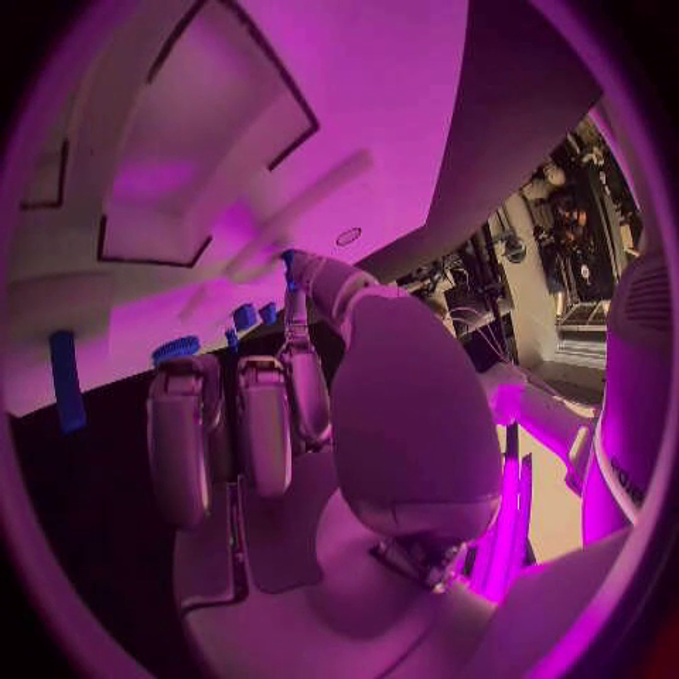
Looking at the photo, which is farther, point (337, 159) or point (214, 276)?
point (214, 276)

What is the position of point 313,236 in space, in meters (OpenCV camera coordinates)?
(-0.014, -0.056, 0.123)

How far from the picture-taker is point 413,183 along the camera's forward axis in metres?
0.114

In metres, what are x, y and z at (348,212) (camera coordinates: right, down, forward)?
(0.010, -0.067, 0.116)

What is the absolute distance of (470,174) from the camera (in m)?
0.121

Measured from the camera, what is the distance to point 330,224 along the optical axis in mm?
118

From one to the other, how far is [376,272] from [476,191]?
0.697 ft

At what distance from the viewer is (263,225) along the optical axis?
91 mm

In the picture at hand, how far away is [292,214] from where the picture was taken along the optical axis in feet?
0.304

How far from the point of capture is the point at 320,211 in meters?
0.100

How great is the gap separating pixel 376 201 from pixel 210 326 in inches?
7.65

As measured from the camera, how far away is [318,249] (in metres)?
0.144

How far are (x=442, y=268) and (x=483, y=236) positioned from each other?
28.43 inches

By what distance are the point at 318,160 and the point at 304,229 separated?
0.043 m

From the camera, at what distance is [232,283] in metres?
0.129

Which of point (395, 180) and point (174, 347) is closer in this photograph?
point (395, 180)

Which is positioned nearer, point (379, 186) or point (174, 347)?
point (379, 186)
